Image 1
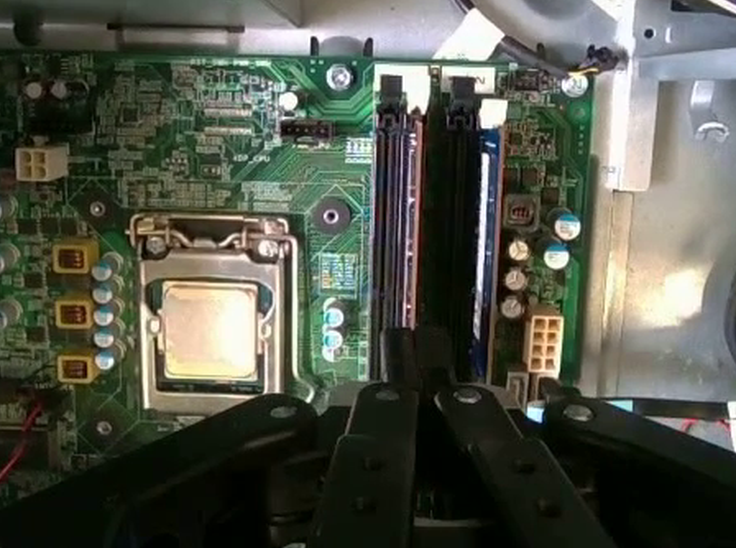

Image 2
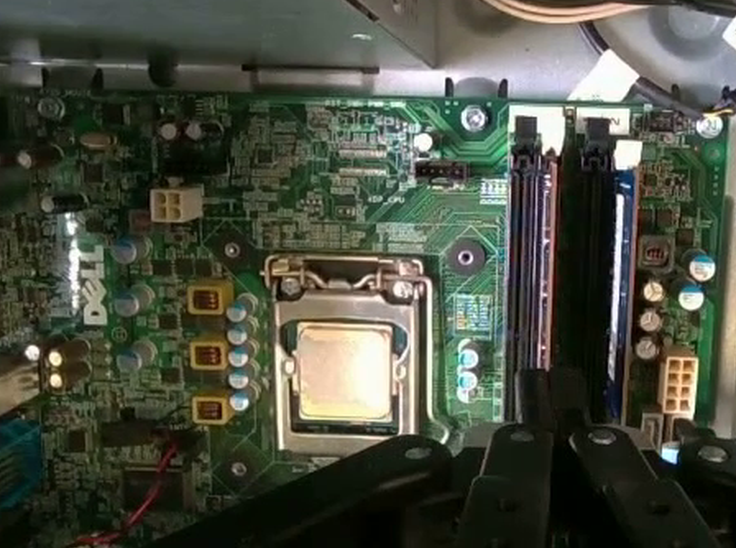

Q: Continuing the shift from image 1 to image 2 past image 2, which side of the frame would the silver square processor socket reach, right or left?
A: right
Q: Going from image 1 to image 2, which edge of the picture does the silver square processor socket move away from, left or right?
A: left
